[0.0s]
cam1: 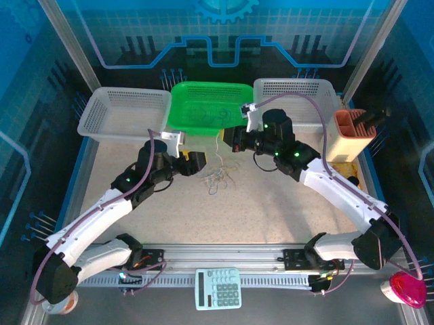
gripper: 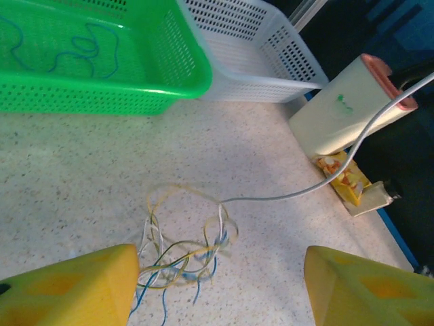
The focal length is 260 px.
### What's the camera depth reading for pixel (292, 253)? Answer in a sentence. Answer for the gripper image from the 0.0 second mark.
From the lens, pixel (292, 253) is about 42.6 cm away.

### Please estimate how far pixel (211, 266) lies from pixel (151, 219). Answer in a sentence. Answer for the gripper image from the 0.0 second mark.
The segment joining pixel (211, 266) and pixel (151, 219) has a length of 9.9 cm.

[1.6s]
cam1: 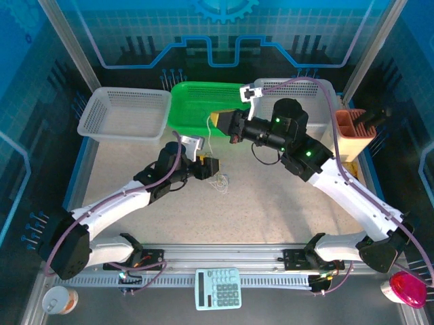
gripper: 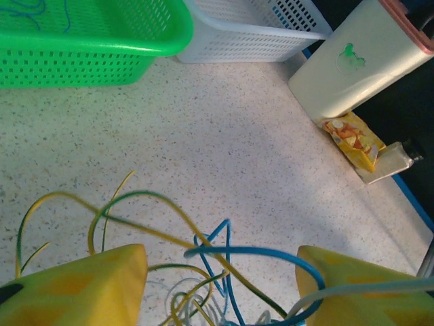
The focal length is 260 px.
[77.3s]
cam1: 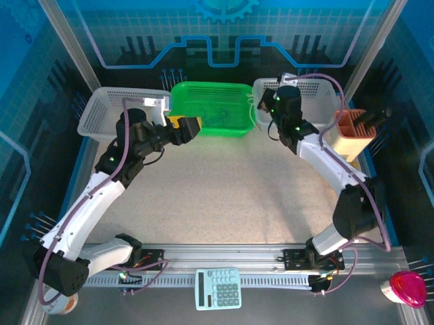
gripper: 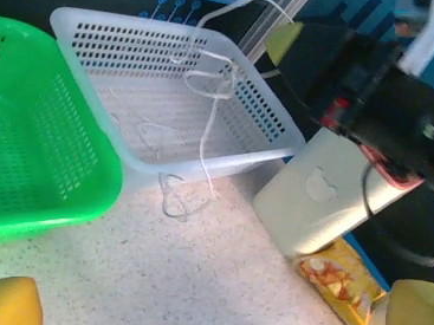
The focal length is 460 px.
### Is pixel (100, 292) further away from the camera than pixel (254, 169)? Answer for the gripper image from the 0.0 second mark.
No.

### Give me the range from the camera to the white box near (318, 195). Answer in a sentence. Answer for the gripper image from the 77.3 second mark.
The depth of the white box near (318, 195) is 63.0 cm.

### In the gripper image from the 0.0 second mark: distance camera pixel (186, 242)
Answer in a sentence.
Pixel (186, 242) is at a depth of 34.0 cm.

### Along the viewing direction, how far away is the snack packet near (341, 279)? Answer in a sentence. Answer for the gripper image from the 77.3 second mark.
The estimated depth of the snack packet near (341, 279) from the camera is 65.0 cm.

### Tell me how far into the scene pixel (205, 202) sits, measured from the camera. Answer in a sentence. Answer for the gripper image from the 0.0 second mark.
The distance from the camera to pixel (205, 202) is 38.6 cm.

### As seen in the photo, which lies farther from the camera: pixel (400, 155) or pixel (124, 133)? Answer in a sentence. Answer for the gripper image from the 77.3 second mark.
Checking pixel (400, 155) against pixel (124, 133), the farther from the camera turns out to be pixel (124, 133).

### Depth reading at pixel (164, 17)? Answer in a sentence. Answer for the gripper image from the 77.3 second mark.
Looking through the camera, pixel (164, 17) is about 74.3 cm away.

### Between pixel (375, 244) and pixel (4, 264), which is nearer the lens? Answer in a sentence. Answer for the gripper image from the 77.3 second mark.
For pixel (4, 264) versus pixel (375, 244), closer to the camera is pixel (4, 264).

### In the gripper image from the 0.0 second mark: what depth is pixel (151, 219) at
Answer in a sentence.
Looking through the camera, pixel (151, 219) is about 33.1 cm away.

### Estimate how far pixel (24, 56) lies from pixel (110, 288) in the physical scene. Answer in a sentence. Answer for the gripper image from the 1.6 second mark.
A string stretched from pixel (110, 288) to pixel (24, 56) would measure 23.0 cm.

